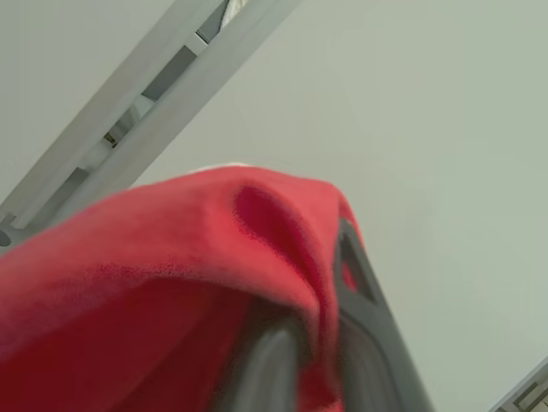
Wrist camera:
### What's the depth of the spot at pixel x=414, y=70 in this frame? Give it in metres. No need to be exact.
0.56m

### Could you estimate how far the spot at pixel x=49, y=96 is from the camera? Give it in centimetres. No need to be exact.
46cm

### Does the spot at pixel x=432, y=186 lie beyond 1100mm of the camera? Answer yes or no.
No

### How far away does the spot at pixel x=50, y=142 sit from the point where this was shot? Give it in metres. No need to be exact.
0.48m

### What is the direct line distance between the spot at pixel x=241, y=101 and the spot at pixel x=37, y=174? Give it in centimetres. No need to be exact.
22cm

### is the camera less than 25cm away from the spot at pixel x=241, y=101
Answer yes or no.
No

